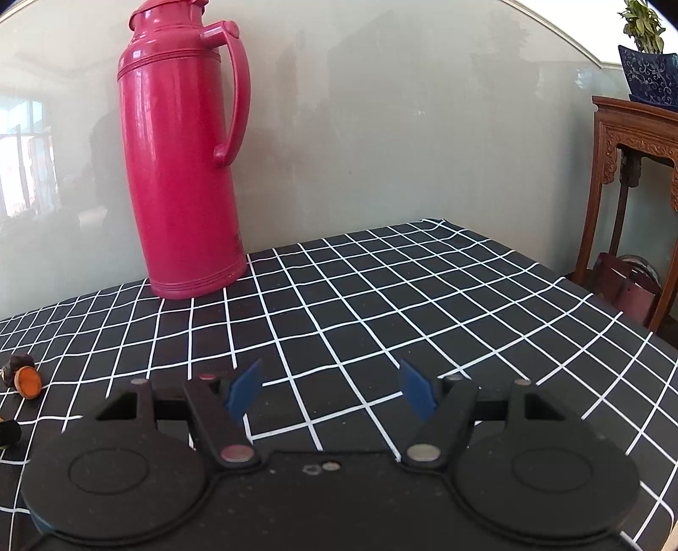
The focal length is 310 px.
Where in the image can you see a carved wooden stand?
[631, 178]

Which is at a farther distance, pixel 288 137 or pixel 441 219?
pixel 441 219

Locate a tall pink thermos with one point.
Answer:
(182, 169)

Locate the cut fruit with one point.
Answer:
(26, 381)

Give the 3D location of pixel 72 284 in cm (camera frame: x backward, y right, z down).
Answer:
(-37.5, -41.0, -0.6)

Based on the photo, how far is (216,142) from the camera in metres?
0.302

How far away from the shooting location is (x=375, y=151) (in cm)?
47.8

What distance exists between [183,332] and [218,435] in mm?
246

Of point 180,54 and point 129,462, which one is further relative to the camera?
point 180,54

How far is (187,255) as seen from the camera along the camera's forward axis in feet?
1.066

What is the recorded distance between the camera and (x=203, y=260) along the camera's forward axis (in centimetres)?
33.5

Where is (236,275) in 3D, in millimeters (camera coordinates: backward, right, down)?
(-370, -116, -14)

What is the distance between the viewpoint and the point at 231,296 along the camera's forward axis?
33.5 cm

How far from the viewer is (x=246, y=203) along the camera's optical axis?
441 mm

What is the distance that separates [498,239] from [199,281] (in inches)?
24.98

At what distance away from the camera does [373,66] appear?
416 mm

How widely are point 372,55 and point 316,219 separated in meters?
0.294

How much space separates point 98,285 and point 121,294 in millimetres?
89

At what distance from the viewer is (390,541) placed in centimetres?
3.6

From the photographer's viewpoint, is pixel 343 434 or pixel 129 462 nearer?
pixel 129 462
